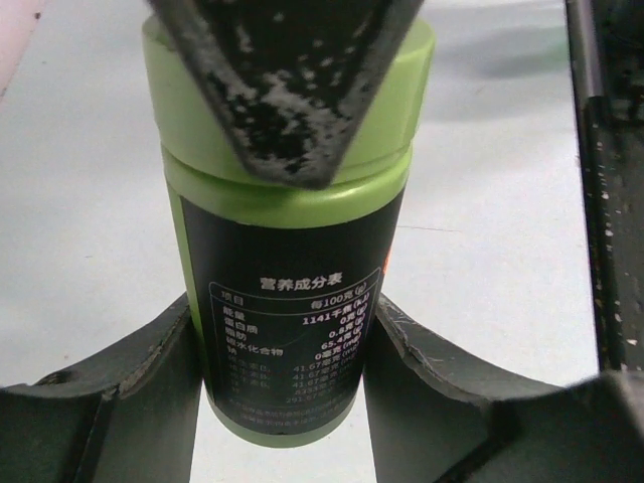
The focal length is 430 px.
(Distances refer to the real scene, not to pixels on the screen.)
The spot at pixel (137, 286) is how far from the spot at pixel (172, 168)? No need to be exact. Tell me briefly.
Answer: 38cm
From the camera's point of view, is the spot at pixel (630, 432) more than 1.7cm away? Reply YES or NO.
Answer: YES
What's the z-distance of the spot at pixel (185, 74) from the camera? No need to be exact. Tell me briefly.
Answer: About 6cm.
